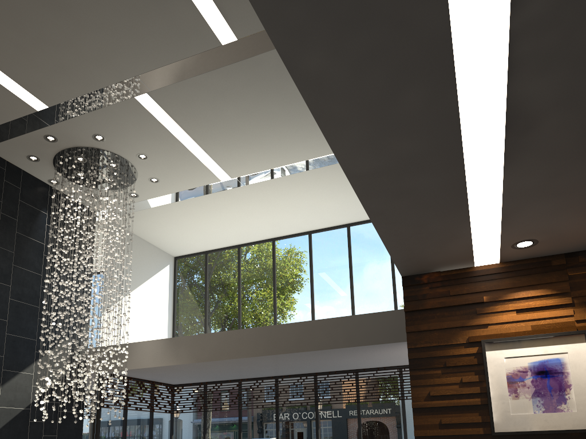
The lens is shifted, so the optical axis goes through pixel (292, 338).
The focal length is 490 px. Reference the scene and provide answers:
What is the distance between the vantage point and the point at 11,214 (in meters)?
7.85

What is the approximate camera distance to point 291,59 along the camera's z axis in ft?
6.21

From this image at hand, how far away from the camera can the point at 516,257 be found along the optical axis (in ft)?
13.2

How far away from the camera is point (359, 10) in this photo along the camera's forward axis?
5.54 feet

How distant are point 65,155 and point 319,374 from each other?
19.4ft

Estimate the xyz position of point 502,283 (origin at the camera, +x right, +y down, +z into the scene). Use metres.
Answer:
(1.73, -0.45, 4.07)

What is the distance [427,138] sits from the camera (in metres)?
2.41

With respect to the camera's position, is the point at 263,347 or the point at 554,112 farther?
the point at 263,347

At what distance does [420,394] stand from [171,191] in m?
6.62

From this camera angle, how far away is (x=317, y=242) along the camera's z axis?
1070 cm

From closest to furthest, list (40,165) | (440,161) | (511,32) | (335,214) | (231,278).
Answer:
1. (511,32)
2. (440,161)
3. (40,165)
4. (335,214)
5. (231,278)

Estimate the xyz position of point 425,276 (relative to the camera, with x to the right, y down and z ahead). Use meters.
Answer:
(1.16, -0.53, 4.32)

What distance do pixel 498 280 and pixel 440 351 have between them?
29.8 inches

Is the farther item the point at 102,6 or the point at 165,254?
the point at 165,254

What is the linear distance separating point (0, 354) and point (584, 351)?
7.56 m

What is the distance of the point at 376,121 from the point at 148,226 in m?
8.85

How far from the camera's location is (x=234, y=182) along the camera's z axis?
871 centimetres

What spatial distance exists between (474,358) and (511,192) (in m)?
1.52

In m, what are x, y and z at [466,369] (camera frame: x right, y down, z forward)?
(1.43, 0.26, 4.06)

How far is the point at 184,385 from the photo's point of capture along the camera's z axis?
11.2m

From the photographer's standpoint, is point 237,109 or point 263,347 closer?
point 237,109

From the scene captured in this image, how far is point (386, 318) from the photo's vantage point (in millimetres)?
7417

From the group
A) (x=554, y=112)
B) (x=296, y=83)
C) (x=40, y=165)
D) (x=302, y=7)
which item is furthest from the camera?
(x=40, y=165)
